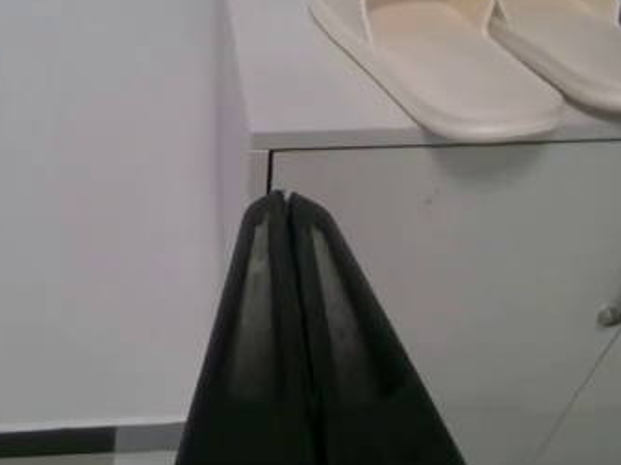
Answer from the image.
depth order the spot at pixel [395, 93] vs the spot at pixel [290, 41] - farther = spot at pixel [290, 41]
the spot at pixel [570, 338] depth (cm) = 38.6
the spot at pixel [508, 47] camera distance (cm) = 30.0
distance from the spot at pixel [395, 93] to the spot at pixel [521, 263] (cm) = 12.7
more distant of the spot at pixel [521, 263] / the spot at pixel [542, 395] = spot at pixel [542, 395]
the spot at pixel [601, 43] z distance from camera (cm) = 29.7
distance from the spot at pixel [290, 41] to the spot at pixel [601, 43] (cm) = 14.4
